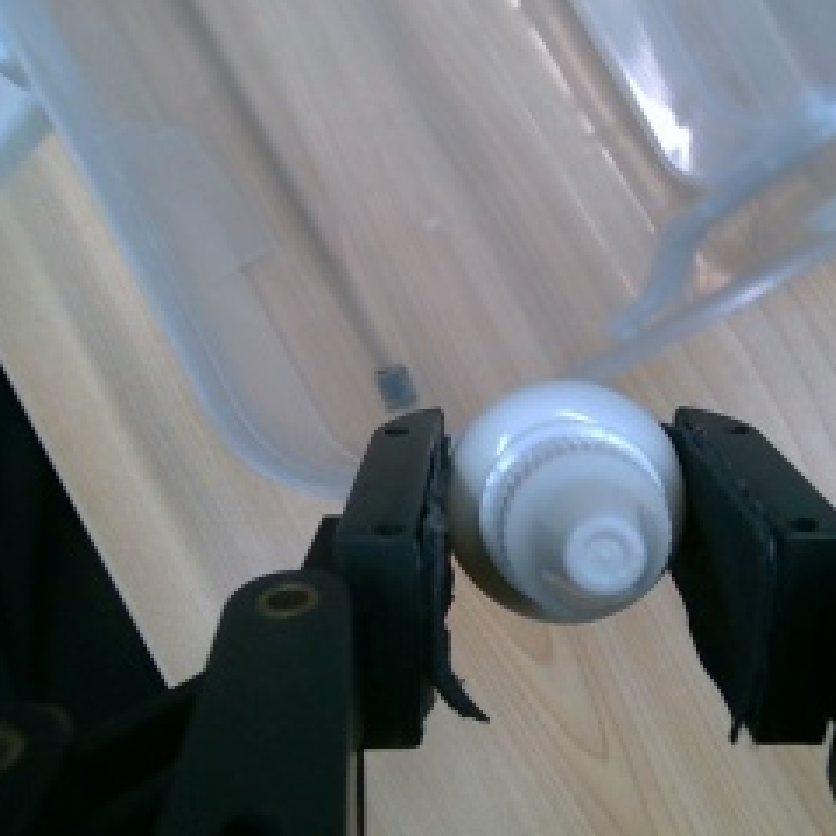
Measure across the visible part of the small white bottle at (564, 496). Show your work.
Physical size ≈ 2.8 cm
Endpoints: (564, 383), (564, 620)
Size in the image = 620 − 383 = 237 px
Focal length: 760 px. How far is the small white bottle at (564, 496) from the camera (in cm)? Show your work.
Distance = focal length × physical size / size in the image = 760 × 2.8 / 237 = 9.0 cm
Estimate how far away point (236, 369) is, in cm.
26.6
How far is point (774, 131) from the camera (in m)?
0.278
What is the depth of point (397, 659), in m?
0.074
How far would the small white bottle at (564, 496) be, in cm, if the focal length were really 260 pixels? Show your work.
Distance = focal length × physical size / size in the image = 260 × 2.8 / 237 = 3.1 cm
